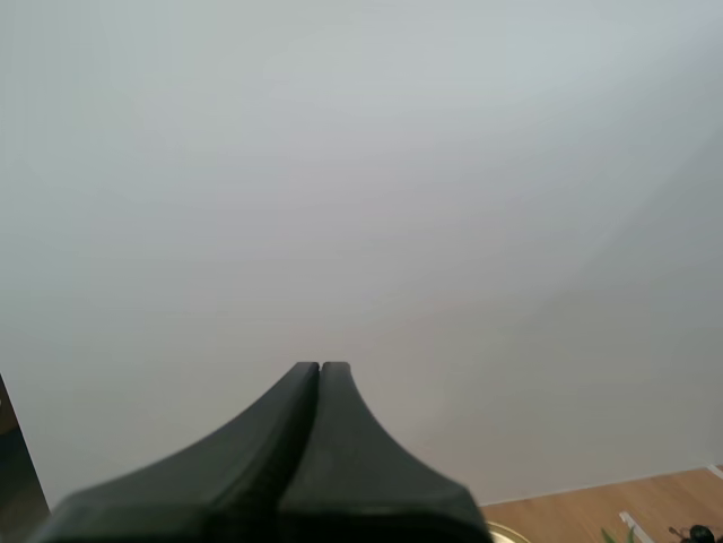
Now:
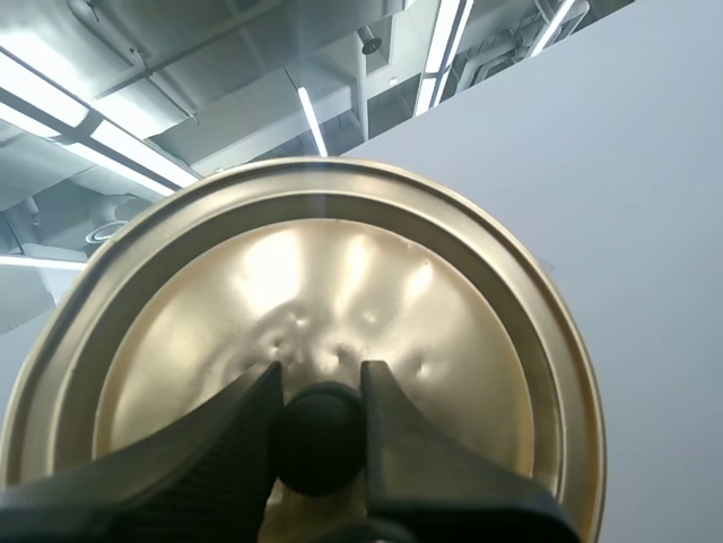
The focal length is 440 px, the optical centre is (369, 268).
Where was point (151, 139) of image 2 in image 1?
out of view
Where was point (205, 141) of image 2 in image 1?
out of view
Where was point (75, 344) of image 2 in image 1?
out of view
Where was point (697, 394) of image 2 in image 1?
[529, 174]
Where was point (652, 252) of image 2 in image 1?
[537, 70]
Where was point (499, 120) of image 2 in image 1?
out of view
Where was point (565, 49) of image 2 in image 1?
out of view
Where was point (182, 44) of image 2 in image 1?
out of view
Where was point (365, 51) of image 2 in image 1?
out of view
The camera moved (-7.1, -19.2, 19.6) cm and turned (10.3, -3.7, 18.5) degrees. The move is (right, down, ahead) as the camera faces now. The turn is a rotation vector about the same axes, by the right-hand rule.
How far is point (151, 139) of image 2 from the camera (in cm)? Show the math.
Same point in image 1: out of view, so can't triangulate
Depth by eye: about 290.8 cm
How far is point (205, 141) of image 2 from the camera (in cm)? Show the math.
Same point in image 1: out of view, so can't triangulate
Depth by eye: about 327.3 cm
